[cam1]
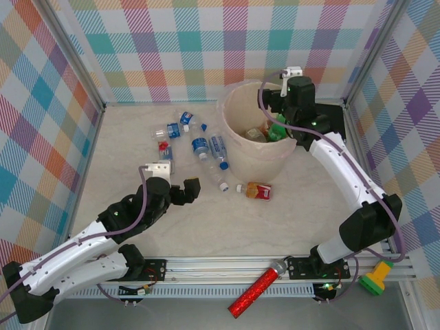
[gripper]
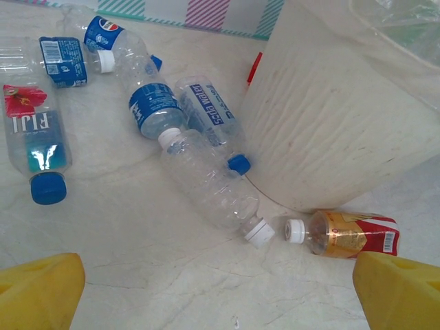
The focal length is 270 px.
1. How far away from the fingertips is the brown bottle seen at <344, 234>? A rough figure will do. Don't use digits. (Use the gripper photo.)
twenty-eight centimetres
